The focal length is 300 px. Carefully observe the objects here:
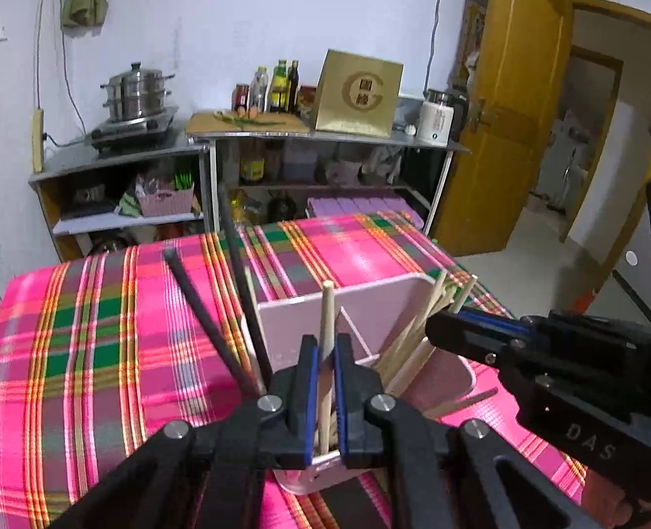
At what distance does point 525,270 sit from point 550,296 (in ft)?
0.903

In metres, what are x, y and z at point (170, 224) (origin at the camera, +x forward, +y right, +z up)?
(1.218, -0.690, 0.177)

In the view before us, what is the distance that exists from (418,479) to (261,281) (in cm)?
37.6

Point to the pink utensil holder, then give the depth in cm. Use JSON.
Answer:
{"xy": [368, 301], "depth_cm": 22.6}

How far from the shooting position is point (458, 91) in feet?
4.783

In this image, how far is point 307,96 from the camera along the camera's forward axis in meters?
1.266

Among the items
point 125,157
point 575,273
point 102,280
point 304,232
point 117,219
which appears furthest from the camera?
point 575,273

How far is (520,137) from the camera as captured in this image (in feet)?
4.571

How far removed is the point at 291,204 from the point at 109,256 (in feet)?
3.944

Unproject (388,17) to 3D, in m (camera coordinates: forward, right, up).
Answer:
(1.131, 0.320, 1.252)

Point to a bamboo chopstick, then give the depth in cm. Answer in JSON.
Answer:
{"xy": [327, 316], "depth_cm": 11.6}

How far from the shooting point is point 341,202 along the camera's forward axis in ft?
4.815

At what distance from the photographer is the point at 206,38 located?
999mm

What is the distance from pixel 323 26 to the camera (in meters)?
1.112

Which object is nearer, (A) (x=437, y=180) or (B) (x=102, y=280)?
(B) (x=102, y=280)

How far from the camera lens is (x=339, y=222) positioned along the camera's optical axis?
55.9 centimetres

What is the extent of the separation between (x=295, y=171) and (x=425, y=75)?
0.929 m

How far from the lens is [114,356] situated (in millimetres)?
270

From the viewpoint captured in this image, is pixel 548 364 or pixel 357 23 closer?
pixel 548 364
